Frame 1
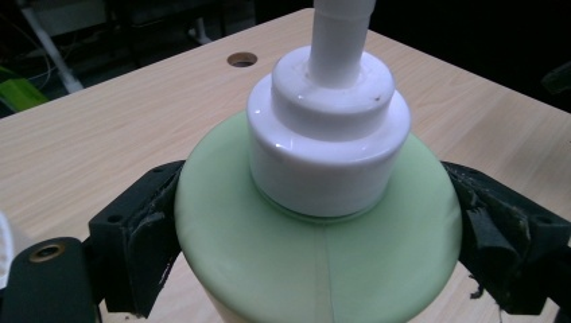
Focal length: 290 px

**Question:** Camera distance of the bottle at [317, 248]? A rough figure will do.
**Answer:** 3 inches

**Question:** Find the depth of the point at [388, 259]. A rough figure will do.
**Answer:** 3 inches

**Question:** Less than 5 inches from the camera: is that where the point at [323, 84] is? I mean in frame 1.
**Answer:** yes

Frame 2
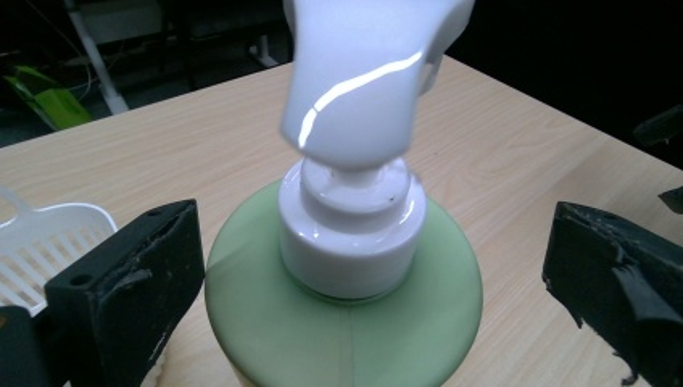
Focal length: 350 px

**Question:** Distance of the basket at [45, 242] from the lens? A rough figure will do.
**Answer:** 8 inches

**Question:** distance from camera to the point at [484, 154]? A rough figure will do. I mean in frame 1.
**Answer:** 13 inches

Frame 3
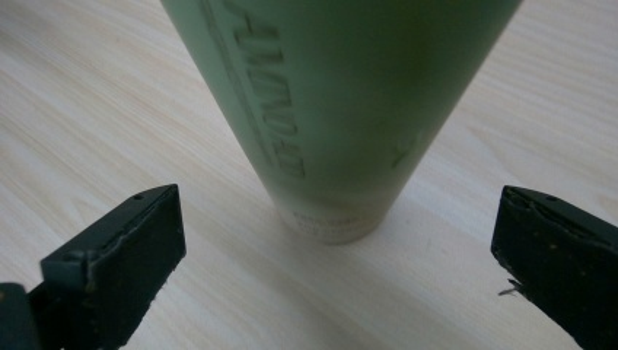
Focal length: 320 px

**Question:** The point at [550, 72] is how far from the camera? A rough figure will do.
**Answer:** 9 inches

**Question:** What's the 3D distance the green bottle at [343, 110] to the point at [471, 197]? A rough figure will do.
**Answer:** 7 inches

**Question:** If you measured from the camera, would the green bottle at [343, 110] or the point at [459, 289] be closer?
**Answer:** the green bottle at [343, 110]

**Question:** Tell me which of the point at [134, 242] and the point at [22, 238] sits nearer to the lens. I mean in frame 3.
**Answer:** the point at [134, 242]

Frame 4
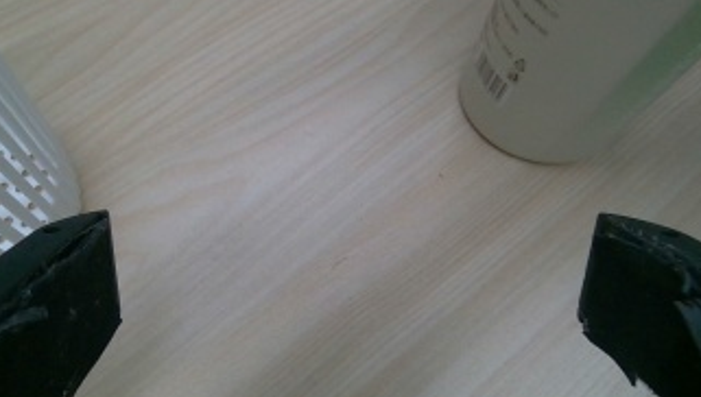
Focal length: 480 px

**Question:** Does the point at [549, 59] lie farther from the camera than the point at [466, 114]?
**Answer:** no

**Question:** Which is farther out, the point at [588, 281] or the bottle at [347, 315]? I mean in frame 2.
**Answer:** the bottle at [347, 315]

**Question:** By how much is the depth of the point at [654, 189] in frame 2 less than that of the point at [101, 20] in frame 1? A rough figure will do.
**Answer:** 39 inches

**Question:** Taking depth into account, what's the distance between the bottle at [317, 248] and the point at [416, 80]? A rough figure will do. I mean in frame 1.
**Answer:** 18 inches

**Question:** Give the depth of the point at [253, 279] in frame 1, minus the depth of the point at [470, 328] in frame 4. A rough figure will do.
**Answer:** -5 inches

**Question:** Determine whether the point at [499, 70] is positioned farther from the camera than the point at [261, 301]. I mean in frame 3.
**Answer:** yes

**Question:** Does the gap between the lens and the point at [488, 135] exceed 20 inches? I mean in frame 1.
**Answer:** no

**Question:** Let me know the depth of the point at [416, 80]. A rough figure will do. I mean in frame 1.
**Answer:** 18 inches

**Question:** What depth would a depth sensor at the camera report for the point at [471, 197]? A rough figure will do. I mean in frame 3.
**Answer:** 8 inches

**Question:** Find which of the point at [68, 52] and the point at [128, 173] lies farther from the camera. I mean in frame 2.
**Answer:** the point at [68, 52]

